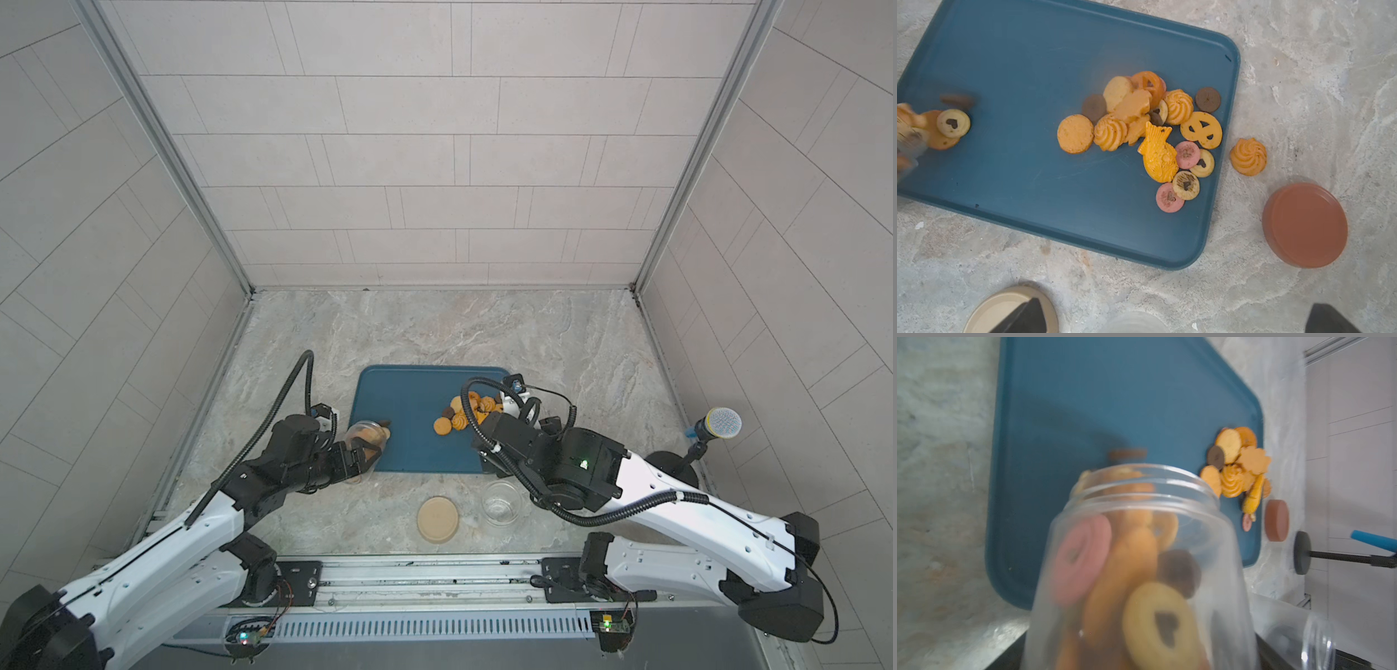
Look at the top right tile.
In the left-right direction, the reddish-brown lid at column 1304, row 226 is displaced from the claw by 5.3 inches to the right.
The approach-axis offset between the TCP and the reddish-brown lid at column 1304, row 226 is 6.9 inches.
